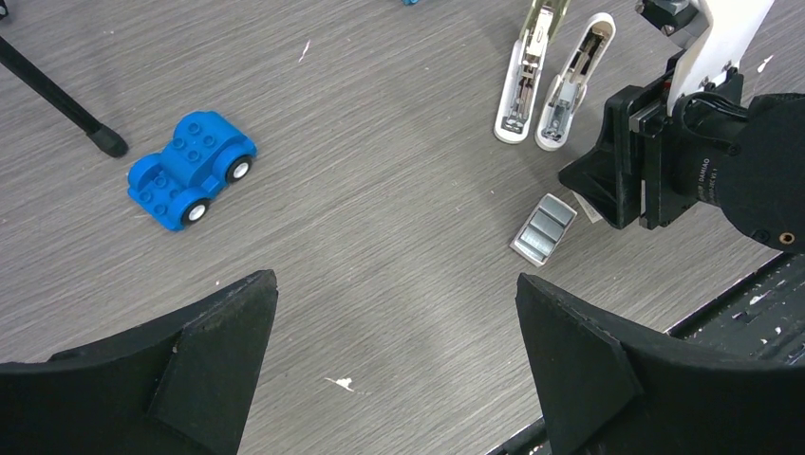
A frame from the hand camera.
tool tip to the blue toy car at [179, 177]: 235 mm.
